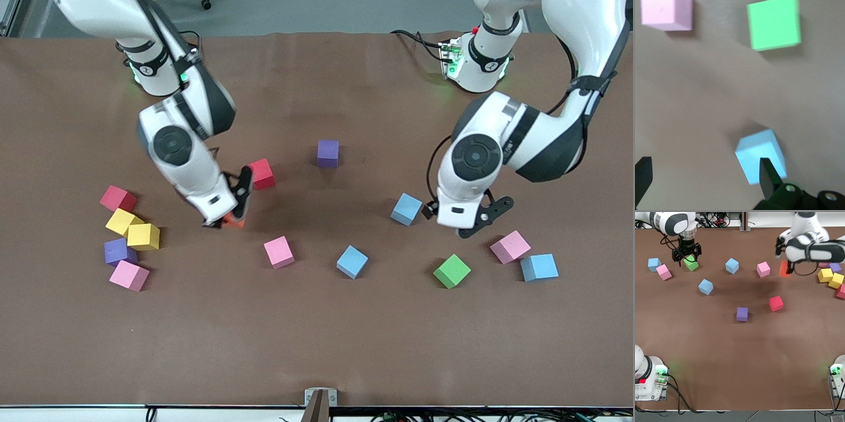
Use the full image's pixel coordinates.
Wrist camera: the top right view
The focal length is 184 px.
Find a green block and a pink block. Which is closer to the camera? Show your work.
Green block: at (774, 21), depth ≈ 24.2 cm
Pink block: at (665, 5), depth ≈ 28.4 cm
Depths: 24.2 < 28.4
Closer: green block
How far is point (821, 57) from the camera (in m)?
0.288
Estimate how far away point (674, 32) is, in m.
0.353
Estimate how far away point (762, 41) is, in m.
0.252
